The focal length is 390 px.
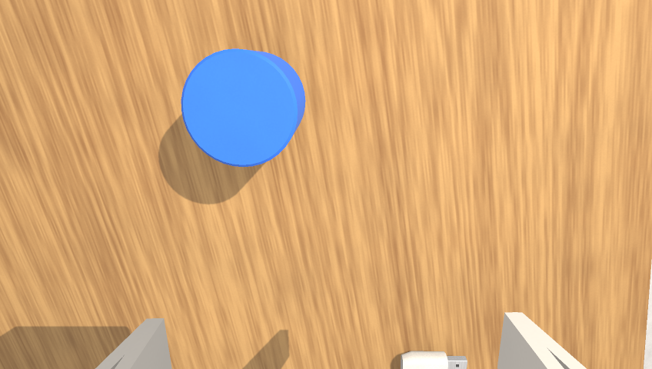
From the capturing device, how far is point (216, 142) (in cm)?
16.0

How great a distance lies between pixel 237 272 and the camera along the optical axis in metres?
0.227

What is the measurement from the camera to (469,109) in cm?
19.6

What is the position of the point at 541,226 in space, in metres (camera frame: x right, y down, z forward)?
(0.117, 0.023, 0.213)

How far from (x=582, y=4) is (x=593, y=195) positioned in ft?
0.312

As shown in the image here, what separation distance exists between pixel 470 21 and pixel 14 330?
31.4 centimetres

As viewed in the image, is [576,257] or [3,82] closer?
[3,82]

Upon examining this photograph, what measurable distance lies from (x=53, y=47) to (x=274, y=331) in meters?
0.192

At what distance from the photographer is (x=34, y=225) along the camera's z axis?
0.221 metres

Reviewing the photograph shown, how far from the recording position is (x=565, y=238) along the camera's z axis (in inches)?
8.46

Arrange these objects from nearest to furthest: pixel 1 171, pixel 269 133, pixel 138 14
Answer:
pixel 269 133 → pixel 138 14 → pixel 1 171

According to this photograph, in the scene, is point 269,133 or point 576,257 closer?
point 269,133

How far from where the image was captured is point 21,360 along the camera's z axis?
250 mm

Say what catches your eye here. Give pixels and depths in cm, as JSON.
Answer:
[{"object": "plug", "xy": [432, 360], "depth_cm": 23.0}, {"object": "cylinder", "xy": [242, 106], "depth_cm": 15.5}]

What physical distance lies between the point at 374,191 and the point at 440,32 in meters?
0.084

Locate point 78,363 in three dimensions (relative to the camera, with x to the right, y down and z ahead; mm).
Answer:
(-156, 113, 249)

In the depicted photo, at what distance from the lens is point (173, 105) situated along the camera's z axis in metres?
0.199

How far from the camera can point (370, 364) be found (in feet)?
0.799
